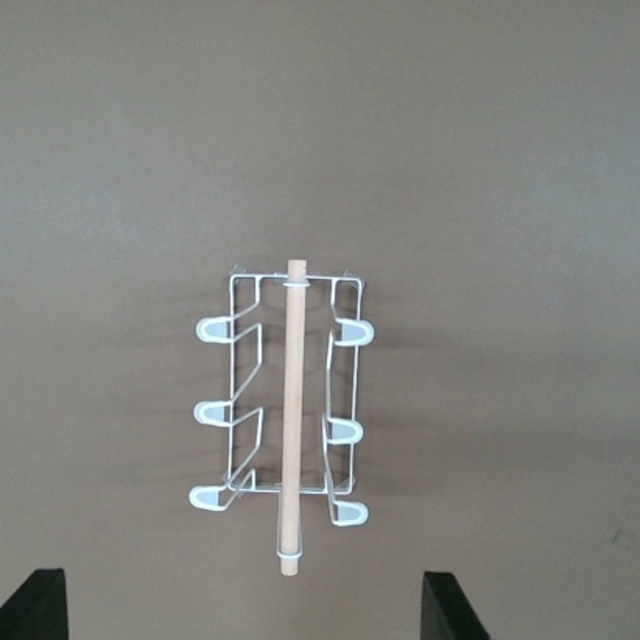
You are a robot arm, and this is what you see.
Is the gap between the fingertips and the wooden rod smaller than 53 cm? -> yep
